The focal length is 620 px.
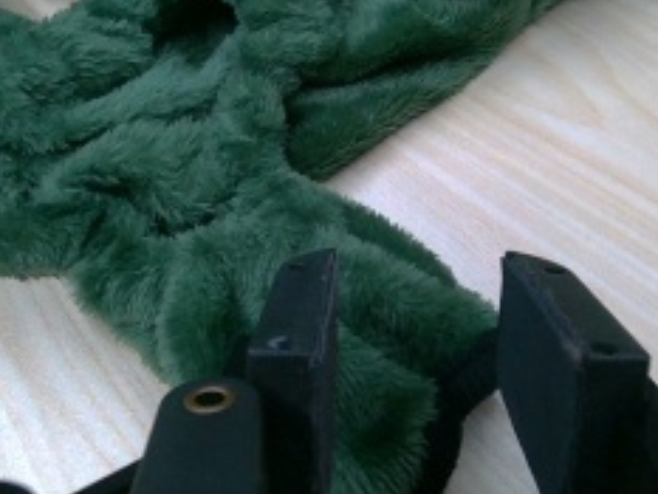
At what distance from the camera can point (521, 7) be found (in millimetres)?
191

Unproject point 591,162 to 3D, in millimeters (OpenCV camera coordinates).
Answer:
(77, -25, 176)

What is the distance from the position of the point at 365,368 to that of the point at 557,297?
3.7cm

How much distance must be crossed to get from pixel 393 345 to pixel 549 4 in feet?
0.491

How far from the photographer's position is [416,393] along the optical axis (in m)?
0.103

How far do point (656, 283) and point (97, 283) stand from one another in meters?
0.140

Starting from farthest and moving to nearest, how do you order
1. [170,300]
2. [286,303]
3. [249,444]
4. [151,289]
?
[151,289], [170,300], [286,303], [249,444]

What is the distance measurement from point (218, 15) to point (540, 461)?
162 mm

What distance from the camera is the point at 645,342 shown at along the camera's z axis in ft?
0.482

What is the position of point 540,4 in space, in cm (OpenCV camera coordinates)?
(7.1, -8.1, 20.3)

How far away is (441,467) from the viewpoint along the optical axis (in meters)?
0.106

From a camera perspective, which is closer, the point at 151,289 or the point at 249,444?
the point at 249,444

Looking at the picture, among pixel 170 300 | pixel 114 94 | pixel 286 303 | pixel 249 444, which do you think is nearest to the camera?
pixel 249 444

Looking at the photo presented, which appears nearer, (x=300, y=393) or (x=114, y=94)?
(x=300, y=393)

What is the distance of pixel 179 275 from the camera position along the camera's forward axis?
13.6 centimetres

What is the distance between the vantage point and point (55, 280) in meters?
0.172

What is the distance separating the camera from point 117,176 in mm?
157

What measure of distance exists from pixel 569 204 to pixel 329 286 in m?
0.106

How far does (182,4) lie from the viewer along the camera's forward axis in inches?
7.38

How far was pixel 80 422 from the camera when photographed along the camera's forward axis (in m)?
0.150

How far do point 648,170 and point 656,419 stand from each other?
12.8 centimetres

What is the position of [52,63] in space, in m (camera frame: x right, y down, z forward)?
(-0.075, -0.050, 0.171)
